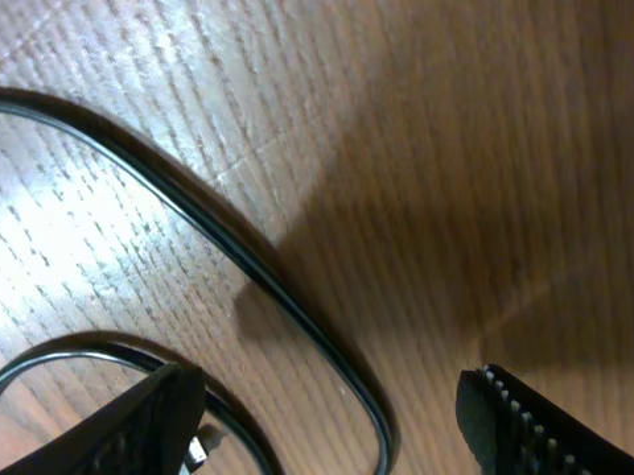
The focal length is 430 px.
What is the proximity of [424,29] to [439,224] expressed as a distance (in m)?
0.037

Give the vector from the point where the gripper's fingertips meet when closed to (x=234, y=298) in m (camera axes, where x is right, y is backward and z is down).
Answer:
(-0.022, -0.008, -0.019)

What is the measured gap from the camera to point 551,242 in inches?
3.38

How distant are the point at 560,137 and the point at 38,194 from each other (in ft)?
0.356

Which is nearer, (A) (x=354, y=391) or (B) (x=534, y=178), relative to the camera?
(B) (x=534, y=178)

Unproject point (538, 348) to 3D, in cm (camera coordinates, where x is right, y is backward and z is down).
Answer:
(5.2, -9.9, 2.6)

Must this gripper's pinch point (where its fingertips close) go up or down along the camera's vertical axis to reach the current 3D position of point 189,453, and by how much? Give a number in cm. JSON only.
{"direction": "down", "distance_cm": 2.9}

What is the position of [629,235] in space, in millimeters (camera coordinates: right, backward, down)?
(63, -83, 0)

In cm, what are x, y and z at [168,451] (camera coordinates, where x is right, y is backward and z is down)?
(-3.0, -8.7, 4.3)

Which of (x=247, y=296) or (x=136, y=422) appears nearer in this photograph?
(x=136, y=422)

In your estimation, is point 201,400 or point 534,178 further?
point 201,400

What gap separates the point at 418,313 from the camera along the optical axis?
0.323ft

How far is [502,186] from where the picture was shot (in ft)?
0.269

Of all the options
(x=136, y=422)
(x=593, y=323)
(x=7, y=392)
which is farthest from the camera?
(x=7, y=392)

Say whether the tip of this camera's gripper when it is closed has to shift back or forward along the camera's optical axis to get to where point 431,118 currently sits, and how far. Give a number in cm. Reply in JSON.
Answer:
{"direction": "back", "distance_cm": 1.7}

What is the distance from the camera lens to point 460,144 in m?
0.079

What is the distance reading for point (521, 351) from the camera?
100mm

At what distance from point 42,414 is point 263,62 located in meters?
0.128

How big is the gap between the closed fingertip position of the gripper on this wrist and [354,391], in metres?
0.016

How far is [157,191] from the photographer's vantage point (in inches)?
3.57

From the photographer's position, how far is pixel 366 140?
0.267ft

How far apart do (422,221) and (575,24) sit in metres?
0.042

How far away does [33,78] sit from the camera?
85 millimetres

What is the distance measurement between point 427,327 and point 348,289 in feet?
0.069

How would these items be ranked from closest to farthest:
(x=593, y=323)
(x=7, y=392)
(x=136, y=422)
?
(x=136, y=422) → (x=593, y=323) → (x=7, y=392)

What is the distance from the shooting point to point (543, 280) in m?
0.090

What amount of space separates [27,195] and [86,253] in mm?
18
